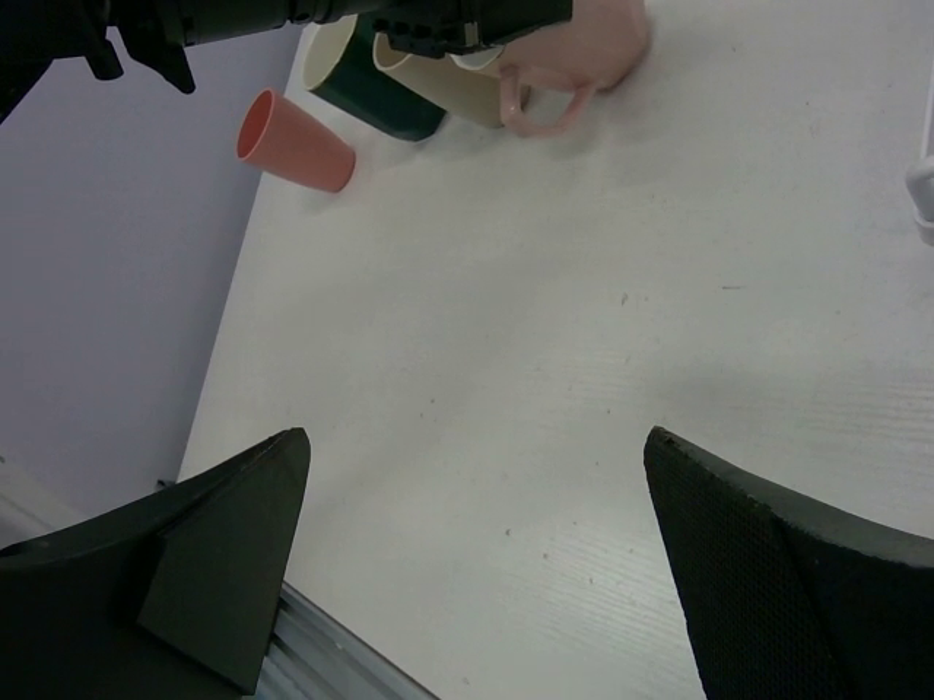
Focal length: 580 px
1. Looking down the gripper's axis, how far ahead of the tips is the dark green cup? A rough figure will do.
about 38 cm
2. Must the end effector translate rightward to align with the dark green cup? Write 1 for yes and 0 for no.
0
